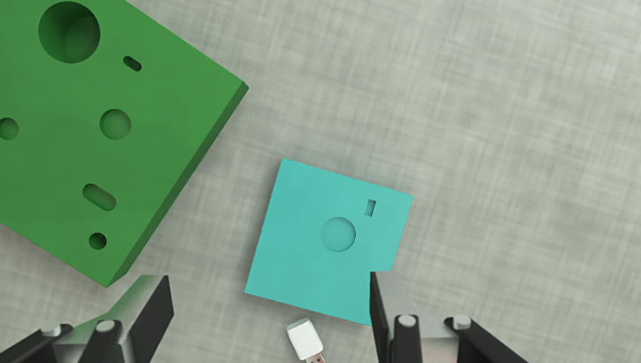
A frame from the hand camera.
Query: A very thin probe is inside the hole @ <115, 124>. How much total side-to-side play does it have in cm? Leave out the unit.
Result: 1.9
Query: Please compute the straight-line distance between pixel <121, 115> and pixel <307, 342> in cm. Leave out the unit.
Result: 19.8
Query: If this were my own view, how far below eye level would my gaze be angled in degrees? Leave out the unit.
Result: 85
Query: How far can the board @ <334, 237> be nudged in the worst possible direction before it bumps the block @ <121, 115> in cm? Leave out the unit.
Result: 4.6
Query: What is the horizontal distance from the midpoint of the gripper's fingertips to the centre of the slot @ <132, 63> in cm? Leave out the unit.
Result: 13.9
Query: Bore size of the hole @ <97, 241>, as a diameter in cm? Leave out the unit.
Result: 1.1
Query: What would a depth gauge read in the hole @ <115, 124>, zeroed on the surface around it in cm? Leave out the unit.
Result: 0.6
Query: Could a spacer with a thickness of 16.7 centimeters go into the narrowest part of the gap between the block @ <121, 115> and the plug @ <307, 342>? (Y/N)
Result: N.
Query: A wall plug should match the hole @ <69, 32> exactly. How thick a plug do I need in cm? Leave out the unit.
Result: 3.7
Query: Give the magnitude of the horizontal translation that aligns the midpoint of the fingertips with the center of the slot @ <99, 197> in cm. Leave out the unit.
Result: 11.9
